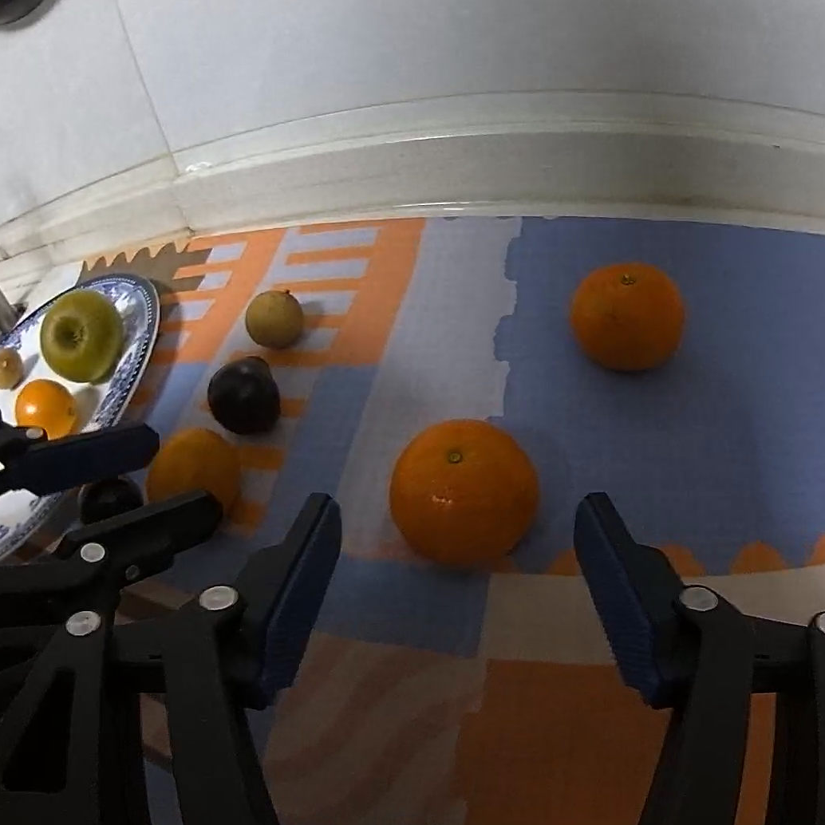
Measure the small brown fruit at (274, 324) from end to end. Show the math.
Physical span ~ 2.5 cm
Edges: (274, 290), (274, 348)
Apparent span = 348 - 290 = 58 px
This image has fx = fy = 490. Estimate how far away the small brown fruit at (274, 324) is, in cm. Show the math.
Depth = focal length * physical span / apparent span = 490 * 2.5 / 58 = 21.1 cm
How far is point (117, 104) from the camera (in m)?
0.254
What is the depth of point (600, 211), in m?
0.250
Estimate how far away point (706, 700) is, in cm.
5.0
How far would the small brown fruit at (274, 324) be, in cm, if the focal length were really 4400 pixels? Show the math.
Depth = focal length * physical span / apparent span = 4400 * 2.5 / 58 = 189.7 cm
